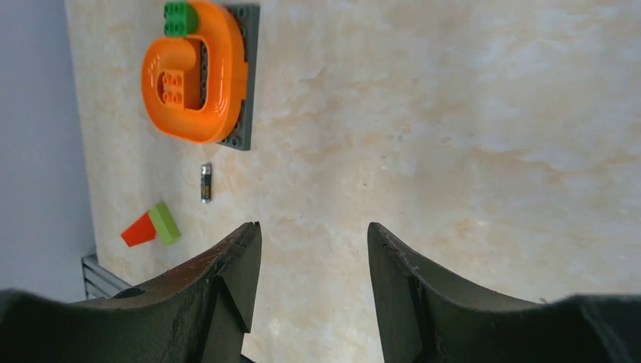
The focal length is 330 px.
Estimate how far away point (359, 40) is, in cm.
23.6
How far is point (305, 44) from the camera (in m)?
0.261
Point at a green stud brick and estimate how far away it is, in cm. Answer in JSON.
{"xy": [161, 217], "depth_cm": 40.6}
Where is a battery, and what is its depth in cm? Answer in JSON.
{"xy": [205, 168], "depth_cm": 34.8}
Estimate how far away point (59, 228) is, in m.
0.571
